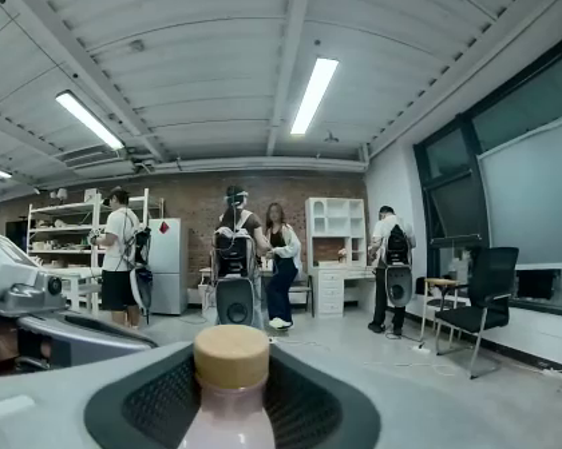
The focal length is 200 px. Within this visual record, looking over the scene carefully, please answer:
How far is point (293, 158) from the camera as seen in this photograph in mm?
3344

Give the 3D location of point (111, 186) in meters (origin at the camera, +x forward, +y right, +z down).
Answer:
(3.141, -3.293, -0.848)

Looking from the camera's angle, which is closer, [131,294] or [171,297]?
[131,294]

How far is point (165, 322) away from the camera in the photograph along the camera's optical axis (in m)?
2.20

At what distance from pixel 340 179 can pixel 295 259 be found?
2217 millimetres

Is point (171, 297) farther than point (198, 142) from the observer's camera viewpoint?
No

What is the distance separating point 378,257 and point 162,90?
10.547 ft

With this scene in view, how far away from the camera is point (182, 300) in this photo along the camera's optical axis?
8.893 feet

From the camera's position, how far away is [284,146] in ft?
11.73

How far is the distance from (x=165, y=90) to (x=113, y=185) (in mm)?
2485

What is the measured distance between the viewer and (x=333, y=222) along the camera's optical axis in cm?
346.1

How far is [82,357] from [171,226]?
2.97m

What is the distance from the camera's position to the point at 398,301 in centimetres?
213.3

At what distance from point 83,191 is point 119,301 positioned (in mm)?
3390

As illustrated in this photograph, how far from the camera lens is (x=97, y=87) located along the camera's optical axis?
51.85 inches

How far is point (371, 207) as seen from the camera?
3756mm

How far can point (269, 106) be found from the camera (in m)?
2.50

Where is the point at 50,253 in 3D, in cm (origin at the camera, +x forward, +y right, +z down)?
(233.2, -438.7, 45.6)

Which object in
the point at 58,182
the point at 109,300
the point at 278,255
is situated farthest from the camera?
the point at 58,182

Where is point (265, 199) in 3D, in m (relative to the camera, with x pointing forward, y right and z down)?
(3.569, -0.263, -0.438)

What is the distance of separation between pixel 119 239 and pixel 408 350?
2.97m

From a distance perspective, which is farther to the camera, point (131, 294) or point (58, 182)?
point (58, 182)

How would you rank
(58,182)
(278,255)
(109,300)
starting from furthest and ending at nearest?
(58,182) > (278,255) > (109,300)
